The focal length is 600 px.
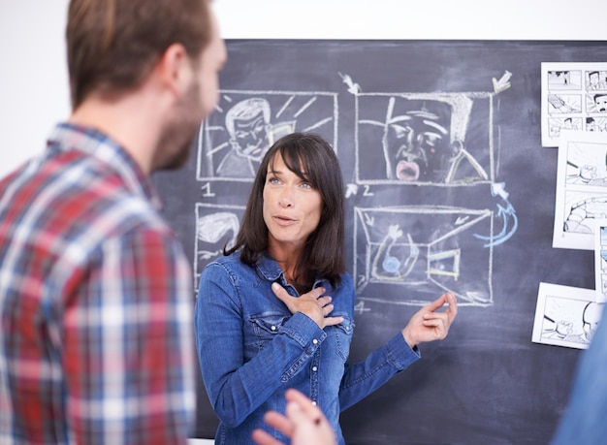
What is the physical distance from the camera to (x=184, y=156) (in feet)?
2.68

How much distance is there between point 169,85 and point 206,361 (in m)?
0.90

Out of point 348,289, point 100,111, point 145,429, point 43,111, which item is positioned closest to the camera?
point 145,429

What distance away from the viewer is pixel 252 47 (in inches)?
82.7

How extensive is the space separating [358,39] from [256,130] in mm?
472

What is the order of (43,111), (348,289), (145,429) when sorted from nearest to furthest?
(145,429) → (348,289) → (43,111)

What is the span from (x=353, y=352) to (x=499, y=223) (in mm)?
657

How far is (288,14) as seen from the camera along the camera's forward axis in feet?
6.93

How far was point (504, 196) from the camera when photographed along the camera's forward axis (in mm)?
1995

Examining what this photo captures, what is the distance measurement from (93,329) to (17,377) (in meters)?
0.13

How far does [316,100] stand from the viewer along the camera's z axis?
6.81ft

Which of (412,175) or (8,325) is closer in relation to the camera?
(8,325)

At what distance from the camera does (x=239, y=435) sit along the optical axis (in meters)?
1.57

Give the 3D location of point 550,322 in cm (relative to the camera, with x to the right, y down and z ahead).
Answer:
(81, 33, 196)

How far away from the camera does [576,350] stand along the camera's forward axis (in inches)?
76.9

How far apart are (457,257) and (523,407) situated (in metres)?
0.54

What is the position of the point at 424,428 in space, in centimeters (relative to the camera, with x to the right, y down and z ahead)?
(40, 69, 200)

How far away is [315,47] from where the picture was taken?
2072 millimetres

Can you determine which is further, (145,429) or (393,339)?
(393,339)

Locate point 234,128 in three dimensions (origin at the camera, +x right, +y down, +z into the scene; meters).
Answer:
(-0.24, -0.33, 2.11)

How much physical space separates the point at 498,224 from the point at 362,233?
0.45m

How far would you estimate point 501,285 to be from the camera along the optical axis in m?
1.99

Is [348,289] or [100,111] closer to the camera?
[100,111]
